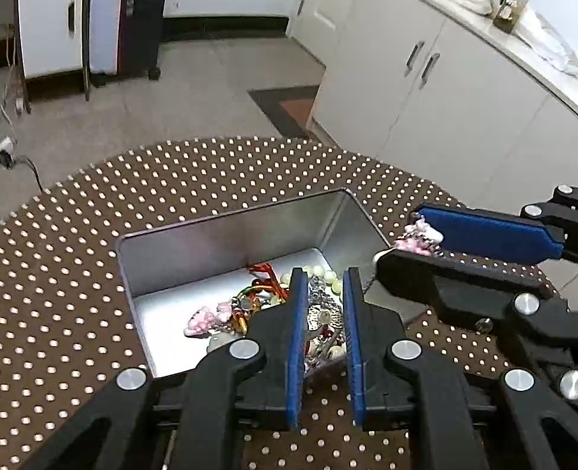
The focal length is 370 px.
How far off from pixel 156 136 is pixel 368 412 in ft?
4.586

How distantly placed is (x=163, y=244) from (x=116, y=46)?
4.885ft

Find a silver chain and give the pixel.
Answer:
[418,235]

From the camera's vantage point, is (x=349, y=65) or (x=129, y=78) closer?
(x=349, y=65)

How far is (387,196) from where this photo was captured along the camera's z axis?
0.331m

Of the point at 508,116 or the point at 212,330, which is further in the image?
the point at 508,116

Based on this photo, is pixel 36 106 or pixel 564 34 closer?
pixel 564 34

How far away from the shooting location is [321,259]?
26.3 centimetres

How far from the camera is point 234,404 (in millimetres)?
68

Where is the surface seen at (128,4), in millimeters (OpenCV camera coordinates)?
(-666, -875, 1150)

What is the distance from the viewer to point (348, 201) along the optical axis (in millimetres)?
226

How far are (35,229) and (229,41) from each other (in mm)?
2051

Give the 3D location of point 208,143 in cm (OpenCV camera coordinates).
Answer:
(-7.4, -8.1, 31.9)

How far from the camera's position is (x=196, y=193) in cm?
28.2

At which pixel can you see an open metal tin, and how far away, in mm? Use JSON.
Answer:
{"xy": [227, 220], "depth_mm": 195}

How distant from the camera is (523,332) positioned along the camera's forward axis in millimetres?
78

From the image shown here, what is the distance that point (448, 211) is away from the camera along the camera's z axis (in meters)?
0.123

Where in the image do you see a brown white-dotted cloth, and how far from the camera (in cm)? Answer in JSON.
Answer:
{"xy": [55, 297], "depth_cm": 19.9}

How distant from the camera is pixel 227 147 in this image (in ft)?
1.058

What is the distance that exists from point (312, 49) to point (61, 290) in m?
2.180
